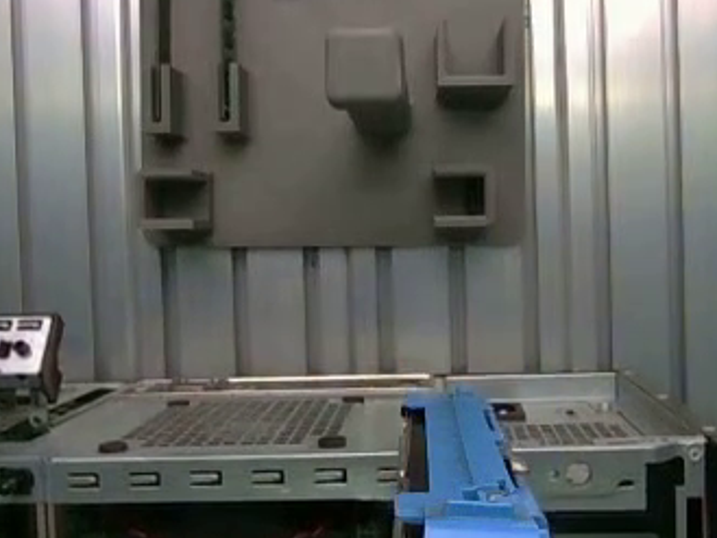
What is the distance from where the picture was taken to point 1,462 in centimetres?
31.5

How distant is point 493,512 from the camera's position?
136mm

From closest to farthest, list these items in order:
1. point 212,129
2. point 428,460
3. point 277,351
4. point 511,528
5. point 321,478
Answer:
point 511,528 → point 428,460 → point 321,478 → point 212,129 → point 277,351

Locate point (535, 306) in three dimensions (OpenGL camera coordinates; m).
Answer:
(0.097, -0.020, -0.466)

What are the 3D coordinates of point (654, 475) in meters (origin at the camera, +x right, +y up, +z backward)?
(0.104, -0.073, -0.296)

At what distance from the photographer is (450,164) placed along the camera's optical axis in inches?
16.61

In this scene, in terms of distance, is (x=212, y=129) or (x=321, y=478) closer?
(x=321, y=478)

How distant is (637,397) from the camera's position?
406 millimetres

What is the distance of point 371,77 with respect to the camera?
32.5cm

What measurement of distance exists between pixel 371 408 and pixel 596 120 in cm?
20.4

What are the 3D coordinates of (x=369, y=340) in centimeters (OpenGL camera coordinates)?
(0.6, -3.9, -47.4)

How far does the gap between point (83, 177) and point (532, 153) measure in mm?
248

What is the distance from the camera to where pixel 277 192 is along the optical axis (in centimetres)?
47.1

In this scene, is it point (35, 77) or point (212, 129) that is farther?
point (35, 77)

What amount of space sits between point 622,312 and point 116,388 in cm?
27.3

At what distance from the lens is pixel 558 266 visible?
1.522 ft

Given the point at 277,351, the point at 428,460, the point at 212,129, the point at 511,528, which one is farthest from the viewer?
the point at 277,351

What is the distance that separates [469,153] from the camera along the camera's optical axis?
0.46m

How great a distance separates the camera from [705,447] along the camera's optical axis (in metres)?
0.30

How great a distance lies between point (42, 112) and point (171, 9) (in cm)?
9.3

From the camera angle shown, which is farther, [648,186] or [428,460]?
[648,186]

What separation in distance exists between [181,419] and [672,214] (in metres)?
0.28

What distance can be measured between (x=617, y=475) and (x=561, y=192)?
8.08 inches
